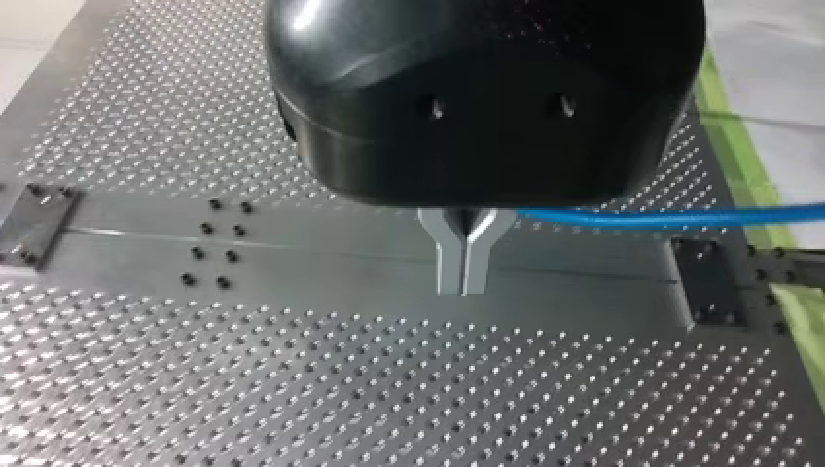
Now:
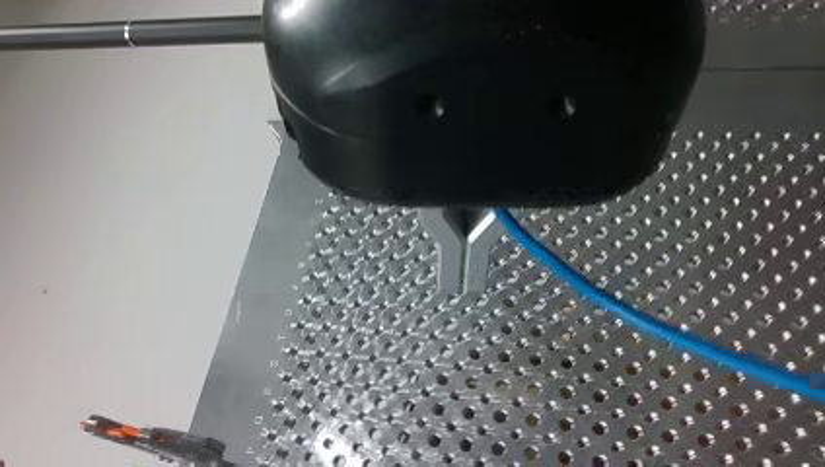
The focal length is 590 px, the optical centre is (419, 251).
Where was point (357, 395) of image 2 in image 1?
out of view
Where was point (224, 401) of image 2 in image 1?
out of view
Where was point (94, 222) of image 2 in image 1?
out of view
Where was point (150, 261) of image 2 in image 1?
out of view
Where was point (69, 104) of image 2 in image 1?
out of view
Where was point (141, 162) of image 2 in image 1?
out of view
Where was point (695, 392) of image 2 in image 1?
out of view
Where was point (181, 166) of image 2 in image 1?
out of view
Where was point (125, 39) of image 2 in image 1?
out of view
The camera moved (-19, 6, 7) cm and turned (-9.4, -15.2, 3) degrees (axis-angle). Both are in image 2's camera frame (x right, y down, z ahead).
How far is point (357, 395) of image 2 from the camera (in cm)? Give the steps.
Same point in image 1: out of view, so can't triangulate
Depth ~ 40.0 cm
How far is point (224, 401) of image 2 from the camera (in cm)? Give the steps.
Same point in image 1: out of view, so can't triangulate
Depth ~ 41.4 cm
